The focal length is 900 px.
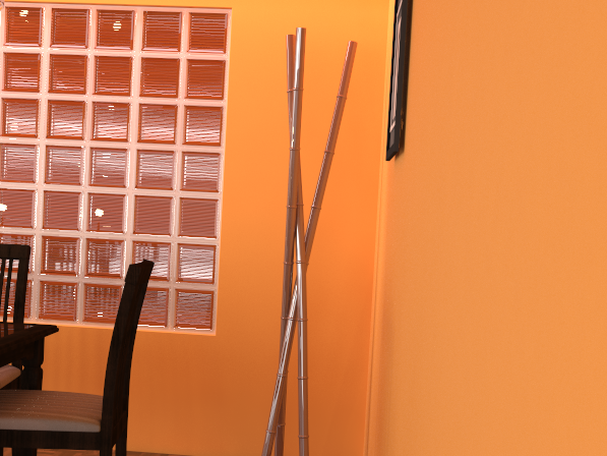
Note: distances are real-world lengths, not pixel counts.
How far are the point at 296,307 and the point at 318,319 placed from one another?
30cm

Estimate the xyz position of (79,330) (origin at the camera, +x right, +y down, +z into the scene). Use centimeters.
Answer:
(-87, 40, 345)

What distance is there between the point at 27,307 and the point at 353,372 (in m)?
1.29

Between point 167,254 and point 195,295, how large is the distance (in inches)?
7.6

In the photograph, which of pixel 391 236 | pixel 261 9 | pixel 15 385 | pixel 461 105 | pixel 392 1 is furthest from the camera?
pixel 261 9

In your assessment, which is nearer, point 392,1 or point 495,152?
point 495,152

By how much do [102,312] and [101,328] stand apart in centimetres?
6

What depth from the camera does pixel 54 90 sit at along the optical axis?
3463mm

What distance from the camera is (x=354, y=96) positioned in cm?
341

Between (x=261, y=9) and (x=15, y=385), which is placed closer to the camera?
(x=15, y=385)

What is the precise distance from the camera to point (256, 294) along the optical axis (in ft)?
11.2

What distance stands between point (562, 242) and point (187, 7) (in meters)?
3.03

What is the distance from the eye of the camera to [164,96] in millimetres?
3446

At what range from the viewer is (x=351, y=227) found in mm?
3411

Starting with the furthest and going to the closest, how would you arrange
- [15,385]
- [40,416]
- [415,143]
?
[15,385], [40,416], [415,143]

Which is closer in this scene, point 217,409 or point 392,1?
point 392,1

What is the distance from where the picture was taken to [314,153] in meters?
3.41

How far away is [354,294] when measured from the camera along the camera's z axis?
3.41 meters

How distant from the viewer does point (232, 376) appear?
11.3ft

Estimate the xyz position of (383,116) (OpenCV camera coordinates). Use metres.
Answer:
(0.29, -0.40, 3.31)

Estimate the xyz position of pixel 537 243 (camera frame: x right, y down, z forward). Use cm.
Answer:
(17, 1, 67)

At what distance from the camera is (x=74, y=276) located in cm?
346

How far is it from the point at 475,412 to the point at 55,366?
111 inches
